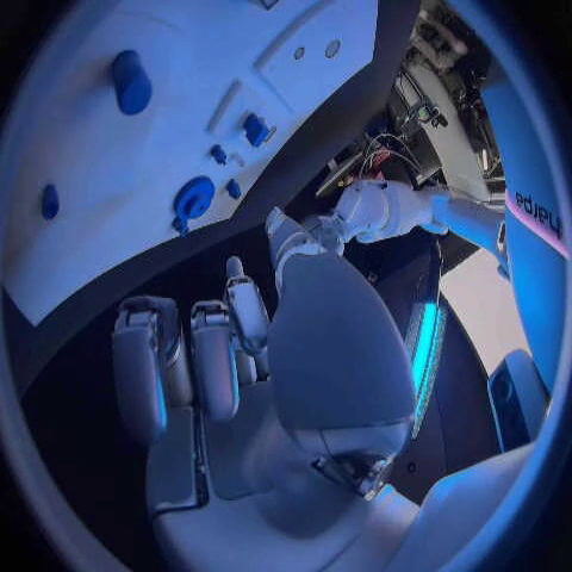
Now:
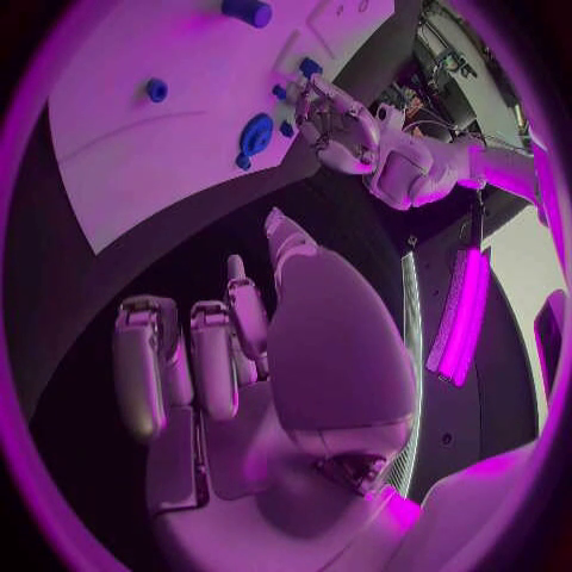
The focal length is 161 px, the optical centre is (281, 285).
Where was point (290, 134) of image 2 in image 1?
[237, 192]
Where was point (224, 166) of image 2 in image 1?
[160, 230]
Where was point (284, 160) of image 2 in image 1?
[236, 211]
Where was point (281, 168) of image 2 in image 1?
[234, 218]
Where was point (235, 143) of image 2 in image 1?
[169, 209]
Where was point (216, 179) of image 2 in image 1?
[152, 243]
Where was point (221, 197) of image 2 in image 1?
[162, 254]
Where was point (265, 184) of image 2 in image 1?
[215, 234]
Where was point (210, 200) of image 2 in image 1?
[149, 259]
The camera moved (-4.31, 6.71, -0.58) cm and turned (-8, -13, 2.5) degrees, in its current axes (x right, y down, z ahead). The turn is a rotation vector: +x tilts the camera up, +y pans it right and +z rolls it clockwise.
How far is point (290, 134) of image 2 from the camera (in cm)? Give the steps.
In image 1: (237, 192)
Lens distortion: too large to triangulate
Depth by eye: about 24.3 cm
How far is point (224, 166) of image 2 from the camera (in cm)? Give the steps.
In image 1: (160, 230)
Lens distortion: too large to triangulate
Depth by eye: about 22.1 cm
